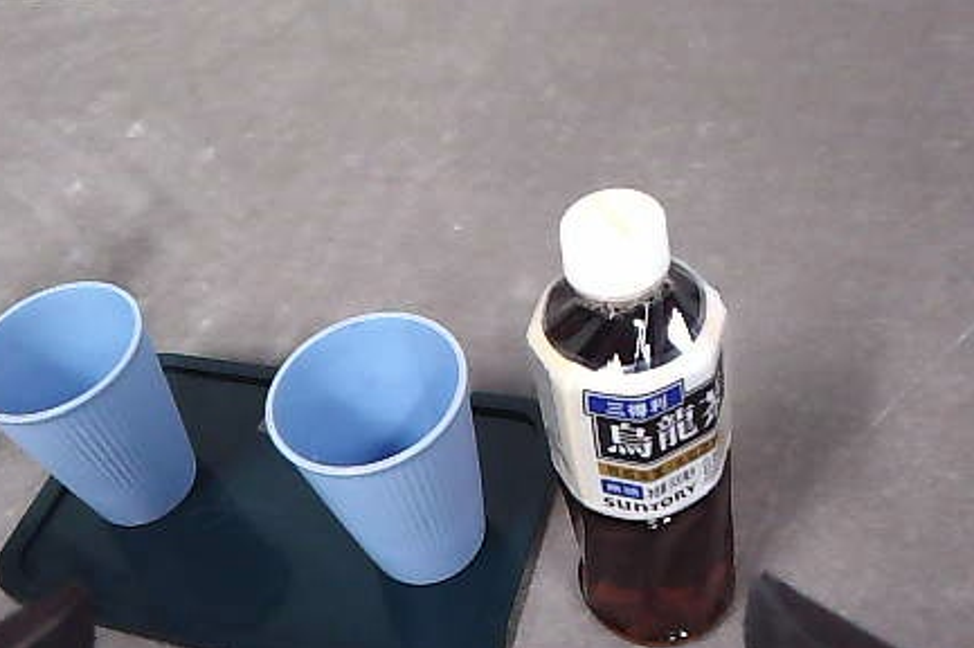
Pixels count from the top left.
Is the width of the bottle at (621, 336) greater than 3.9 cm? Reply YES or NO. YES
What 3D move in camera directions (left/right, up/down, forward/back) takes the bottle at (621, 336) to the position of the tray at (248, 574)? 14.1 cm to the left, 10.8 cm down and 18.0 cm forward
